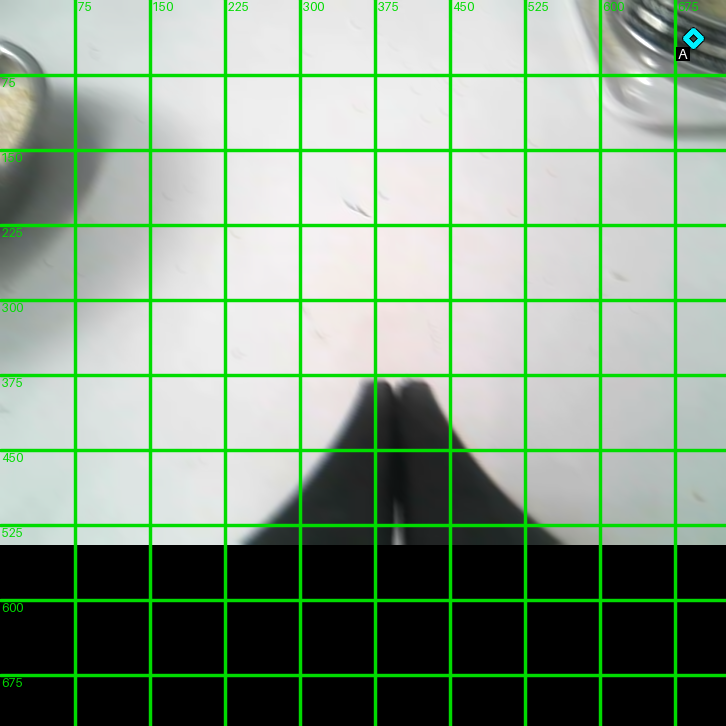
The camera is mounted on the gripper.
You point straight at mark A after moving 18 centimeters right and 7 centimeters up.
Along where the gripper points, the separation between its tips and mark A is 27 centimeters.
